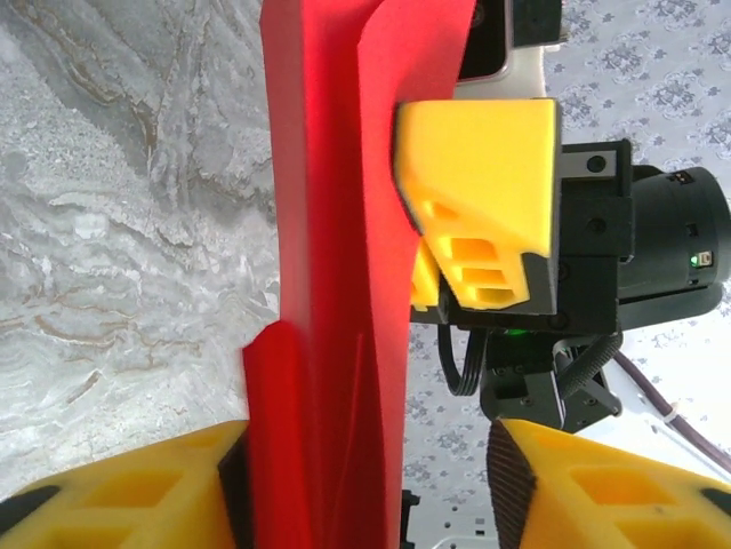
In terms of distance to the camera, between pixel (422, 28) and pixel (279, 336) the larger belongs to pixel (422, 28).
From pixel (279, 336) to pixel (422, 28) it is 0.07 m.
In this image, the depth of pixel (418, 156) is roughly 0.08 m.
